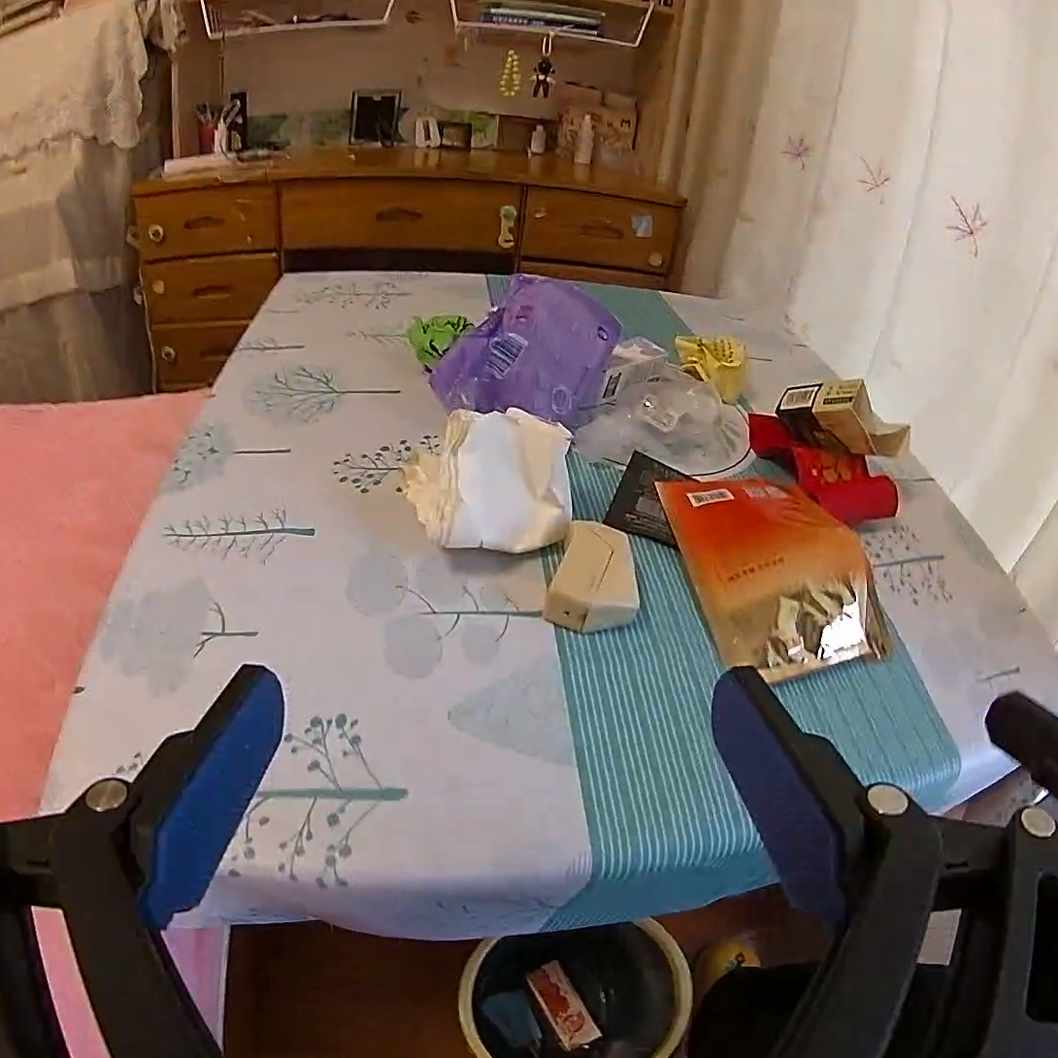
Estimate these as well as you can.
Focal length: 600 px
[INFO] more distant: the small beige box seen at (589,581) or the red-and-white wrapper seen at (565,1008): the red-and-white wrapper
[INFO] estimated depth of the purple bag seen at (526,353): 39.9 cm
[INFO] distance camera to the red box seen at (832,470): 40.6 cm
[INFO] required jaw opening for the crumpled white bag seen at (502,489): 9.6 cm
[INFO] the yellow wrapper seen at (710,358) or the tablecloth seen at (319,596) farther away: the yellow wrapper
